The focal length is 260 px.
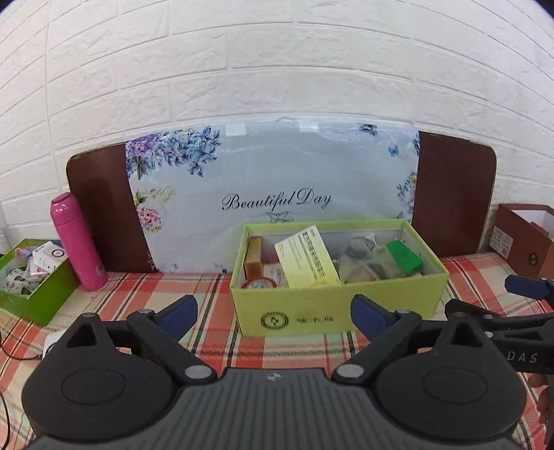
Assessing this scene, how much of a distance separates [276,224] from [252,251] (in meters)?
0.063

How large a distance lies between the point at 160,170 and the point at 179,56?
190 mm

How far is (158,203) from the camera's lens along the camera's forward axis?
400mm

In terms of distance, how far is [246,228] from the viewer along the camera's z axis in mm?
413

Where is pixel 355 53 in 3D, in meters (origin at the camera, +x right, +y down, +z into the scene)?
(0.129, -0.282, 0.313)

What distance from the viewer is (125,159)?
369mm

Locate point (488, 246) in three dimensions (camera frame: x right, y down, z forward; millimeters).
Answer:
(520, 29, 459)

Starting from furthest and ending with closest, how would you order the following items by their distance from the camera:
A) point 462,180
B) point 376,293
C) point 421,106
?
1. point 462,180
2. point 421,106
3. point 376,293

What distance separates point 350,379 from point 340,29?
1.428 feet

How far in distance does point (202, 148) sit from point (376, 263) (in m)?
0.299

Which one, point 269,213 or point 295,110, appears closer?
point 295,110

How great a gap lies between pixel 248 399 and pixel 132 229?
1.500 feet

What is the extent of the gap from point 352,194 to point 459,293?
259 mm

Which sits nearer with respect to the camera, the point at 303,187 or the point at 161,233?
the point at 303,187

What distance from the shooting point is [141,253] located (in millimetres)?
452

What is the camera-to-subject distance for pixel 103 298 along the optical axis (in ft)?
1.281

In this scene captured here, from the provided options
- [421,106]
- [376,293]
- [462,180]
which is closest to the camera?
[376,293]

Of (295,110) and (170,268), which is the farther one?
(170,268)

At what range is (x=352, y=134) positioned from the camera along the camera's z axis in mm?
355

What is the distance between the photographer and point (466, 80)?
12.24 inches

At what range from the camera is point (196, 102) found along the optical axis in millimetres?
352

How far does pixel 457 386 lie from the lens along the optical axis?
4.4cm

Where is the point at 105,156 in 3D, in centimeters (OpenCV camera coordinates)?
(-29.4, -13.6, 36.8)
